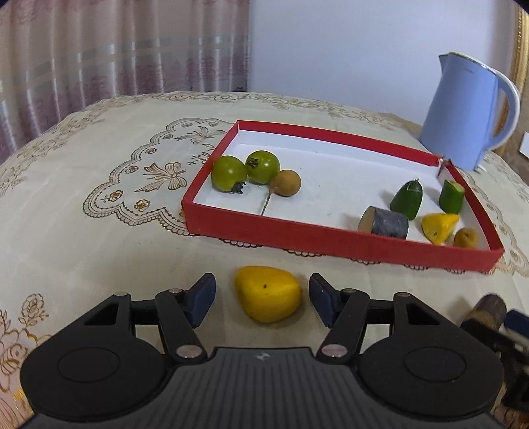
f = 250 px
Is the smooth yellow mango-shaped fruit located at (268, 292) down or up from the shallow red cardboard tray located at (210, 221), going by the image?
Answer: Down.
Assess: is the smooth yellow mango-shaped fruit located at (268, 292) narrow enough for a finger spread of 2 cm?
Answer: No.
